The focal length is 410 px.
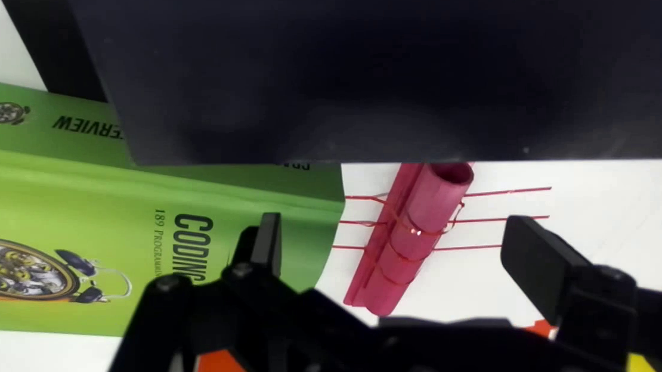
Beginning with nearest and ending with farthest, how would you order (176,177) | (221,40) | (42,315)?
(221,40) → (176,177) → (42,315)

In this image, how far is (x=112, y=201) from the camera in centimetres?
17.9

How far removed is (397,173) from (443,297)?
0.168m

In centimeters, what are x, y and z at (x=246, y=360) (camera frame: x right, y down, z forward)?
(-2.3, 4.7, 11.0)

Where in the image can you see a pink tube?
[412,243]

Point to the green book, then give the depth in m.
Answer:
[53,200], 0.176 m

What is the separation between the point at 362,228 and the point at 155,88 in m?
0.212

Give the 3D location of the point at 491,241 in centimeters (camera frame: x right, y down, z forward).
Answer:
(11.9, 4.1, 31.1)

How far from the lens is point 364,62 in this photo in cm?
9.4

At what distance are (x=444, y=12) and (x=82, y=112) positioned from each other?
6.72 inches

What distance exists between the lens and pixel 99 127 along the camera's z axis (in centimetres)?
18.2

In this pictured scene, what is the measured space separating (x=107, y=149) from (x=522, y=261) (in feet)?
0.572

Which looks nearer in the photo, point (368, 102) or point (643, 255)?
point (368, 102)

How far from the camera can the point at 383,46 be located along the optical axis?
91mm

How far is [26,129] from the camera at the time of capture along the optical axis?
0.555 ft

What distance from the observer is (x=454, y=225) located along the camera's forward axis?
0.966ft

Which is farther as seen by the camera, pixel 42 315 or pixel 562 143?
pixel 42 315

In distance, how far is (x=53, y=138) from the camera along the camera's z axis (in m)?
0.171

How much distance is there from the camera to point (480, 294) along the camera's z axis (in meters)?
0.369
